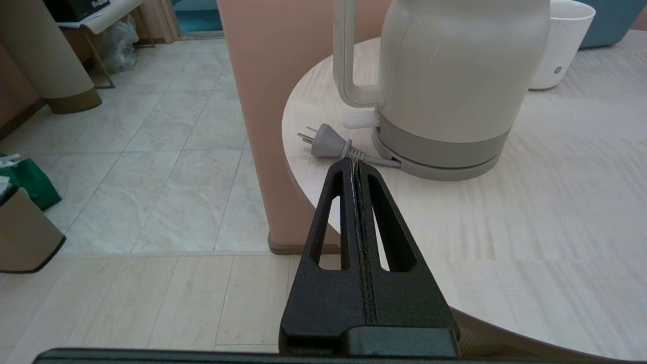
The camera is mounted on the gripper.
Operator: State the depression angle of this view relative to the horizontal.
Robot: 44 degrees
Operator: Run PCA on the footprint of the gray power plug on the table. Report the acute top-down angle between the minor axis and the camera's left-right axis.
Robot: 81 degrees
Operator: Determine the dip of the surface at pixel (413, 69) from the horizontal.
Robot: 86 degrees
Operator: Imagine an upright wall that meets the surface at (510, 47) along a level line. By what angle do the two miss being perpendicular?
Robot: 80 degrees
